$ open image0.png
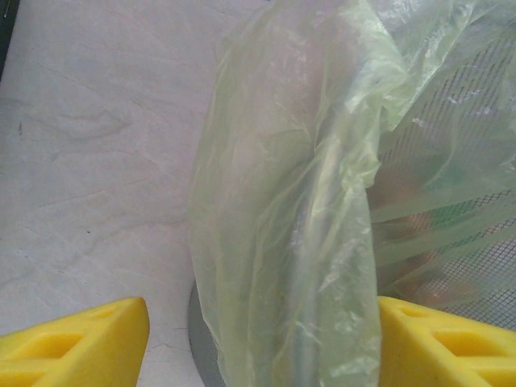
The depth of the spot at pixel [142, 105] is 36.3 centimeters.
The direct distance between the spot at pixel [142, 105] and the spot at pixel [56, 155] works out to 10.6 centimeters.
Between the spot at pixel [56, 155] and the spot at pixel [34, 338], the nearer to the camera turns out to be the spot at pixel [34, 338].
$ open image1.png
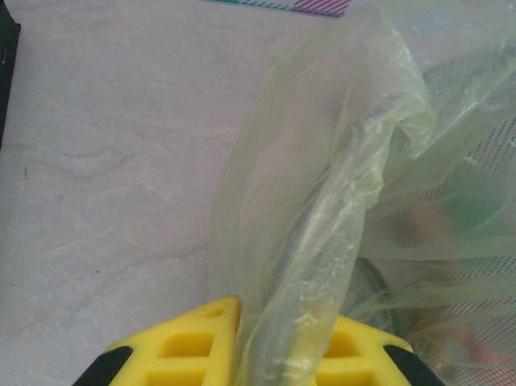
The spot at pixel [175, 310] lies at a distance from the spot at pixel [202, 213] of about 10.4 centimeters.
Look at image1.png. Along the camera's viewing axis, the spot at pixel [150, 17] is 40.9 centimeters out.
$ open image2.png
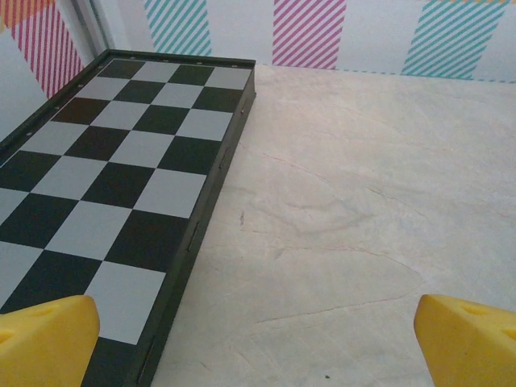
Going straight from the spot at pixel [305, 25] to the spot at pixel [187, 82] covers 18.8 centimeters.
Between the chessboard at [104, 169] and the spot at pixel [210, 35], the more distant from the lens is the spot at pixel [210, 35].
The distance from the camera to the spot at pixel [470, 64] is 40.0 centimeters.
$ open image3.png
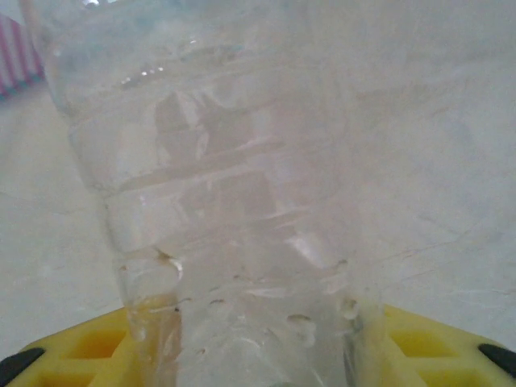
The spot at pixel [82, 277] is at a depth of 21.0 centimeters.
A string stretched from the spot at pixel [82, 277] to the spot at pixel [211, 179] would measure 11.1 centimeters.
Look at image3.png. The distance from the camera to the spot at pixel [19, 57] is 22.1 centimeters.
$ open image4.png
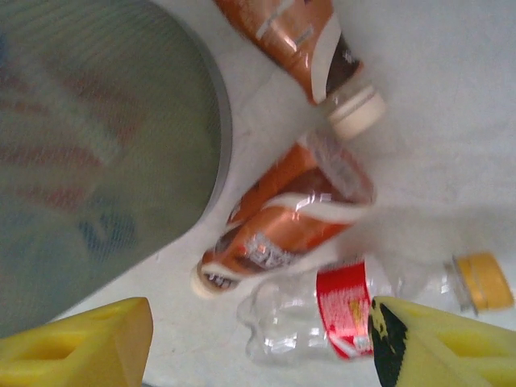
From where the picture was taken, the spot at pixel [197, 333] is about 31.3 centimeters away.
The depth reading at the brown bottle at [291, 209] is 17.2 centimeters.
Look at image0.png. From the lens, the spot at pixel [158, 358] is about 29.2 centimeters away.
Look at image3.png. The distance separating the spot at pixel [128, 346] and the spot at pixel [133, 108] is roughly 17.3 centimeters.
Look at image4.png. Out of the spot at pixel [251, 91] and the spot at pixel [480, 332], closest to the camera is the spot at pixel [480, 332].
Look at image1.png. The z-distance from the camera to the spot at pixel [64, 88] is 35.3 centimeters.
